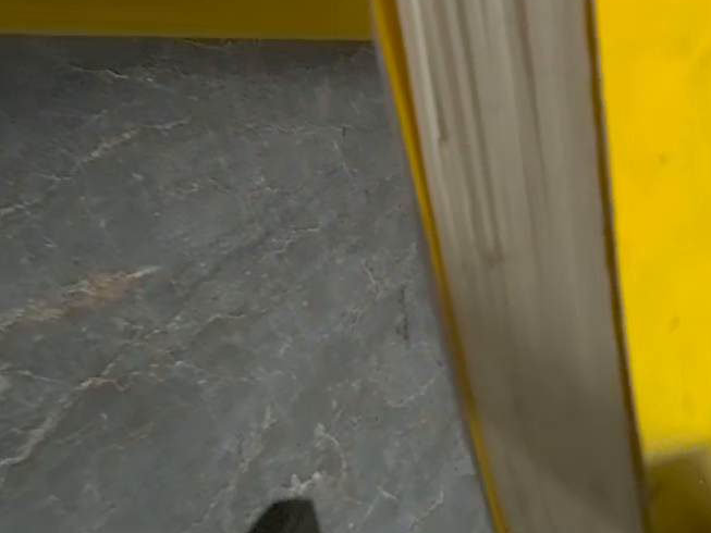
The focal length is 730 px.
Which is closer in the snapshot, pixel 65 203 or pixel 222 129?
pixel 65 203

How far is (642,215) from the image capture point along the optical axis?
0.252 ft

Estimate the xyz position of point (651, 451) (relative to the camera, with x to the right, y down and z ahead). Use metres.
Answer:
(0.034, 0.020, 0.083)

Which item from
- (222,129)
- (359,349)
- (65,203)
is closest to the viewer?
(65,203)

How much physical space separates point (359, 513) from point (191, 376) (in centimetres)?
11.6

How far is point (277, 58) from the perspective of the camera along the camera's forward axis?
0.406 metres

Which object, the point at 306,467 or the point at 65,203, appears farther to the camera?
the point at 306,467

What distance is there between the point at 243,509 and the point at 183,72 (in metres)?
0.183

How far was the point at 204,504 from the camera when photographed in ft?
1.113

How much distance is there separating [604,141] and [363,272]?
0.359 metres

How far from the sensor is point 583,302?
0.264ft

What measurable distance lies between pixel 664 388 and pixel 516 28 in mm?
42

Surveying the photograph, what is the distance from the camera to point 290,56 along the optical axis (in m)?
0.416

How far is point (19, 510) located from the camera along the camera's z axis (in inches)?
11.40

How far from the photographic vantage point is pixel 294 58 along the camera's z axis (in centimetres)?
41.7

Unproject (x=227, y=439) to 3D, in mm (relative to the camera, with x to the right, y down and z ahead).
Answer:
(-50, 66, 351)

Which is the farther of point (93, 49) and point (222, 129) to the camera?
point (222, 129)

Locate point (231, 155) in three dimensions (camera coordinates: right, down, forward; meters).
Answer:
(-0.057, -0.053, 0.375)

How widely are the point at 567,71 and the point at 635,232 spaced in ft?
0.061

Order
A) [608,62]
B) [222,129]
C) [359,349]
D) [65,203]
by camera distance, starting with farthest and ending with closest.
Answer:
[359,349]
[222,129]
[65,203]
[608,62]

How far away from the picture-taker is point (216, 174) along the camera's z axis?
36.7 cm

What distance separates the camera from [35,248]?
0.304 meters

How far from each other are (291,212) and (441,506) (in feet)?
0.592
